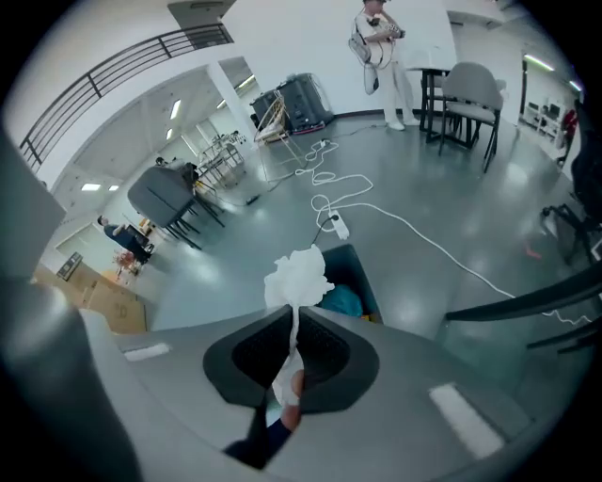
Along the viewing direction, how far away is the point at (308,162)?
1.43 m

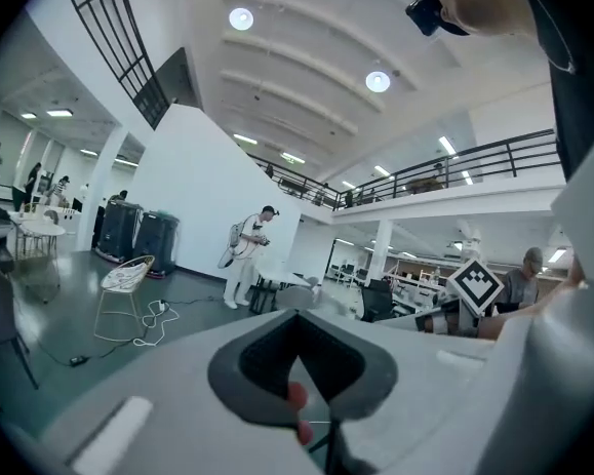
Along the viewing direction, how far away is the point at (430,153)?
3.92 m

